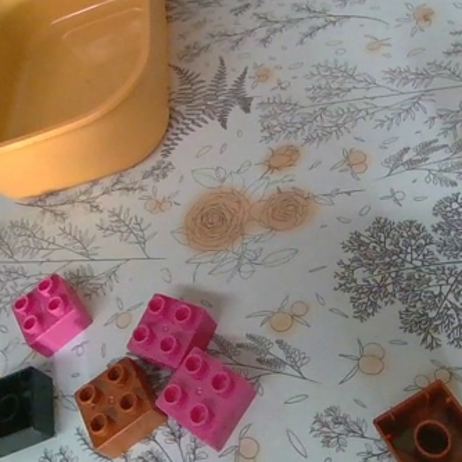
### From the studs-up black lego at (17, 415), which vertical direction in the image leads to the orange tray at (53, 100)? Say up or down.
Up

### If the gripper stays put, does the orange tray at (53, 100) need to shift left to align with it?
No

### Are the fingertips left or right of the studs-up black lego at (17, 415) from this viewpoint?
Right

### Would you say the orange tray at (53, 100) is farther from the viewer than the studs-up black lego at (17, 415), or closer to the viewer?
Farther

